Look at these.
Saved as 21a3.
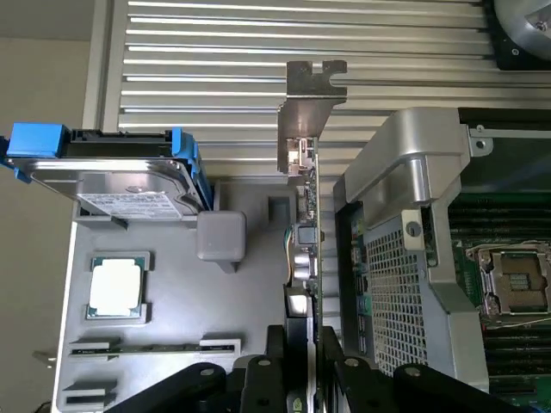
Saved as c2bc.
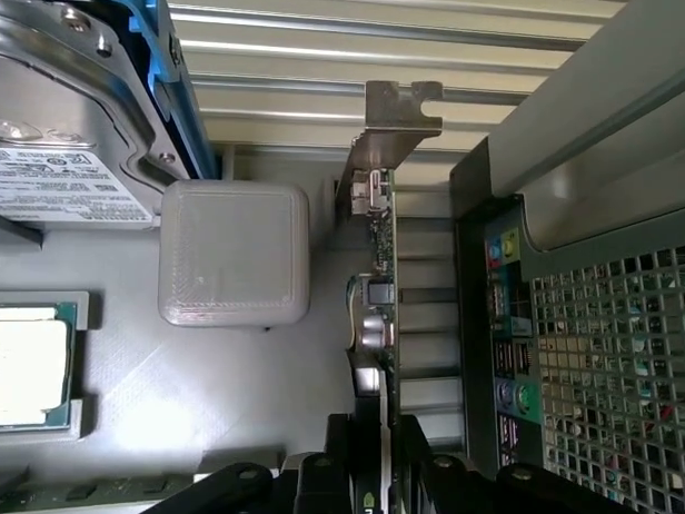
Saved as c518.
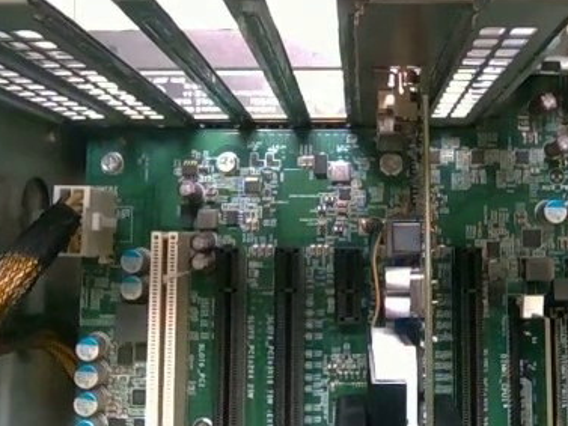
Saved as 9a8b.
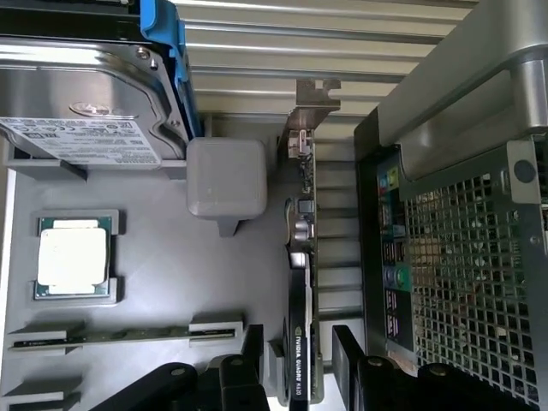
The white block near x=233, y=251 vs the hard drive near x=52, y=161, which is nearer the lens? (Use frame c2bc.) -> white block
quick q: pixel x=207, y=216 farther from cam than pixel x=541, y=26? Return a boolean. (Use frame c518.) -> true
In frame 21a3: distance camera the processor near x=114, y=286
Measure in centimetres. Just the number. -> 30.0
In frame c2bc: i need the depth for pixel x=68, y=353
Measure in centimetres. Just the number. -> 18.7
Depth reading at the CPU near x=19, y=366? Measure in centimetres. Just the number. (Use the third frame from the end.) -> 18.2
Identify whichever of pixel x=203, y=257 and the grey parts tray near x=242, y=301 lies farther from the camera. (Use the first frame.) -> grey parts tray near x=242, y=301
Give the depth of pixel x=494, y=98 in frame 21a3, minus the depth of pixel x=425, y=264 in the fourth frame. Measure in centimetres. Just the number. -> 20.9
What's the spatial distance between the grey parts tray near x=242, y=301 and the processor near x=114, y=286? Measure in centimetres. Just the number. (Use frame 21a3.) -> 11.5
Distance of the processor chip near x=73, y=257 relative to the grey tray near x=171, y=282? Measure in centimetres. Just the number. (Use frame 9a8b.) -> 6.7
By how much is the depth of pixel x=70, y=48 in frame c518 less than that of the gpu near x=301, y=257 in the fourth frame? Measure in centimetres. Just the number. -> 4.6
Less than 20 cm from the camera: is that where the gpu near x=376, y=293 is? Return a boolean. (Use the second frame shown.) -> true
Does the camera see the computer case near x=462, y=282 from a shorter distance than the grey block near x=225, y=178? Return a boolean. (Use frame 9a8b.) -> false
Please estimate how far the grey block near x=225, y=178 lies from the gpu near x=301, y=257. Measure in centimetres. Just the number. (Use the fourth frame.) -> 8.1
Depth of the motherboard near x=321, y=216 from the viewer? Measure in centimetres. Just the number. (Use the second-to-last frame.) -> 21.1
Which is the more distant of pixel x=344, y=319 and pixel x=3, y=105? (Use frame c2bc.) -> pixel x=344, y=319
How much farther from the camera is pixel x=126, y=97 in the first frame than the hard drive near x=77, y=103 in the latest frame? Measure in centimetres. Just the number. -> 23.0
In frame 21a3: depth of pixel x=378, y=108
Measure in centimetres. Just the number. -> 39.1
